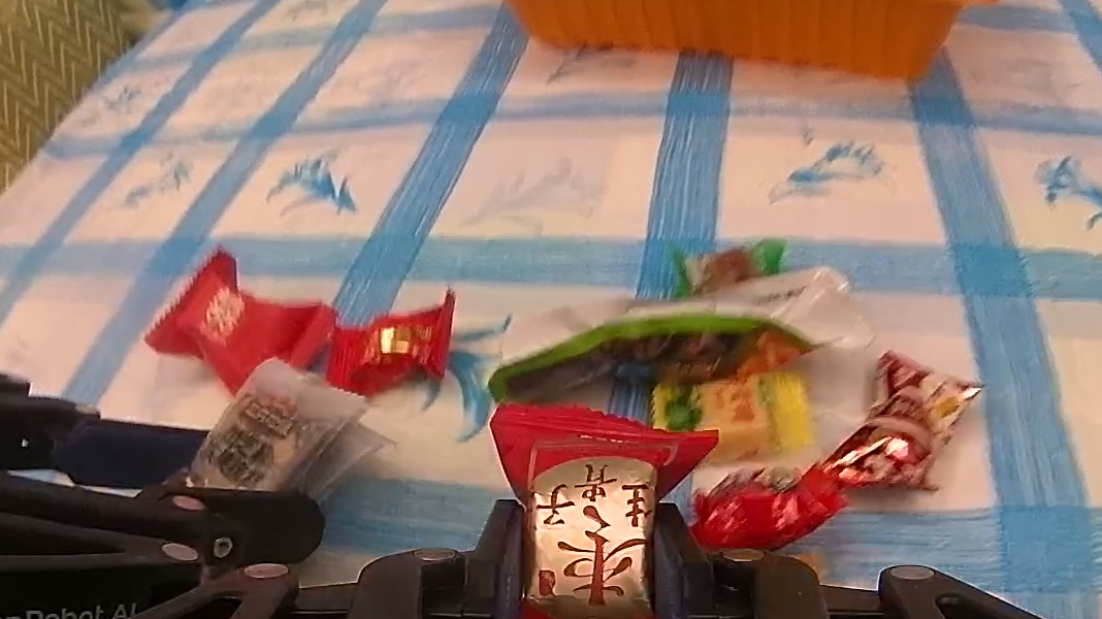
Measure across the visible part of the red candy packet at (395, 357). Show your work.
Physical size ~ 2.3 cm
Endpoints: (383, 316), (403, 381)
Size in pixels = sqrt((403 - 383)**2 + (381 - 316)**2) = 68 px
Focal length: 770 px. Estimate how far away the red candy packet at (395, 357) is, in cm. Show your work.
Depth = focal length * physical size / size in pixels = 770 * 2.3 / 68 = 26.0 cm
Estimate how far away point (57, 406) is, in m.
0.165
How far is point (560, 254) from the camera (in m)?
0.289
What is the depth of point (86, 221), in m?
0.368
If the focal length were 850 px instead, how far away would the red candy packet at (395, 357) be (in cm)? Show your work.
Depth = focal length * physical size / size in pixels = 850 * 2.3 / 68 = 28.7 cm
